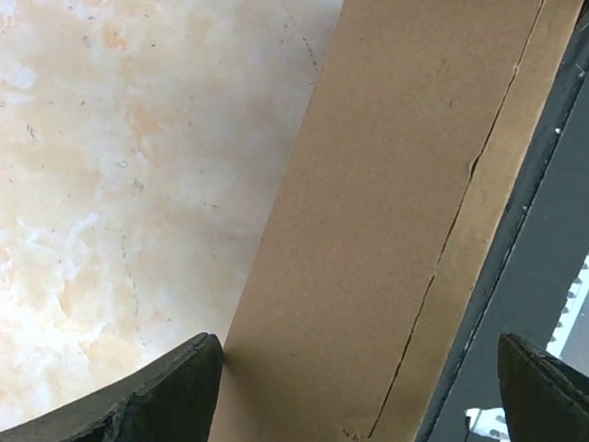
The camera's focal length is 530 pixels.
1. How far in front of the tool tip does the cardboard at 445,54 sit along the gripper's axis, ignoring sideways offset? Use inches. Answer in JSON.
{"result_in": 1.3}
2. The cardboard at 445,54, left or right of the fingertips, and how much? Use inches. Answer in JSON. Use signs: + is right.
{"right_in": 0.8}
